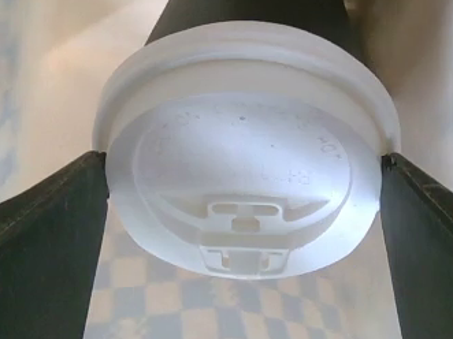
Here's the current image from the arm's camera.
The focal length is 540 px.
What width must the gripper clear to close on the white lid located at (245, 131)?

Something like 7.5 cm.

